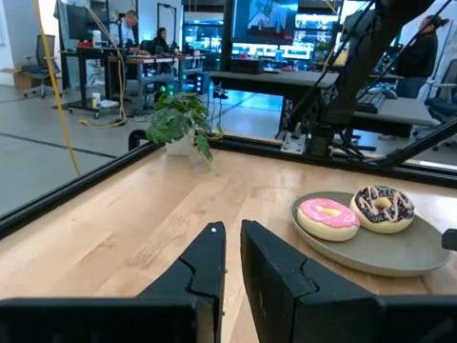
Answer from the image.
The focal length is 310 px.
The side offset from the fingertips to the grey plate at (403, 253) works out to 9.9 in right.
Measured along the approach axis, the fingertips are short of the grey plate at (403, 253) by 9.5 in.
